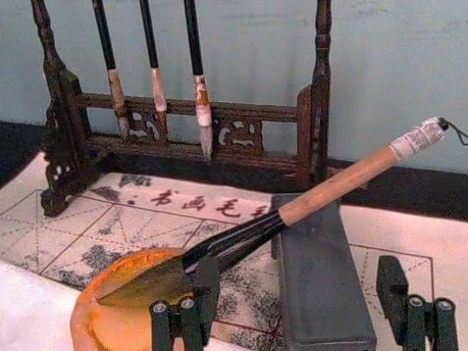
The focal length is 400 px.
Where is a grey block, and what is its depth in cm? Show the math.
Pixel: (318, 280)
Opposite edges: (280, 295), (357, 274)
Span in the image = √((357 − 280)² + (295 − 274)²) = 80 px
Actual span ≈ 4.5 cm
Distance = focal length × actual span ÷ span in the image = 400 × 4.5 ÷ 80 = 22.5 cm
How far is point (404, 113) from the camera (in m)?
0.429
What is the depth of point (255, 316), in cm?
27.9
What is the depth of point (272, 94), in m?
0.465
